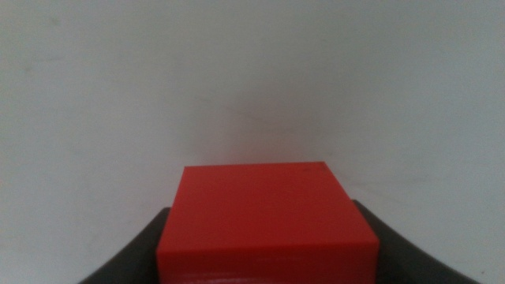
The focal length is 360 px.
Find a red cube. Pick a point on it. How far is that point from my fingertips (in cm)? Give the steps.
Where the fingertips would meet: pixel (264, 235), depth ≈ 11.9 cm
Red cube: pixel (267, 226), depth ≈ 9.9 cm
Forward = object depth - fingertip depth = 9.9 - 11.9 = -2.0 cm
Right of the fingertips ≈ 0.0 cm
Down from the fingertips ≈ -0.8 cm
Straight-line distance = √(forward² + right² + down²) = √((-2.0)² + 0.0² + (-0.8)²) = 2.2 cm
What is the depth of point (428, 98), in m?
0.17
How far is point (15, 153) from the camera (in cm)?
14.5
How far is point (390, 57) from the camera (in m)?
0.16
